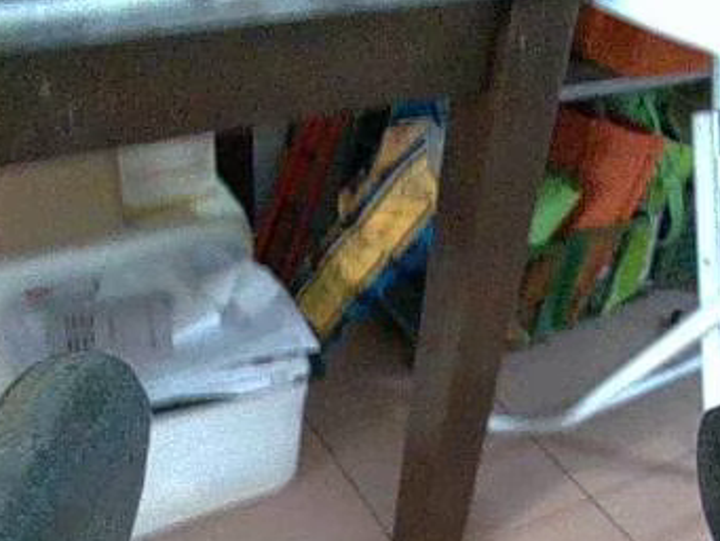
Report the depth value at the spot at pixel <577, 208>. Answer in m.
roughly 1.277 metres
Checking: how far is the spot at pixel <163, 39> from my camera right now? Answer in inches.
roughly 20.2 inches
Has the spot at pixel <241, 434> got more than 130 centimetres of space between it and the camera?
nope
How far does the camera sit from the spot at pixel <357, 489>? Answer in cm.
roughly 113.1 centimetres
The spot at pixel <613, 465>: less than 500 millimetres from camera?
nope
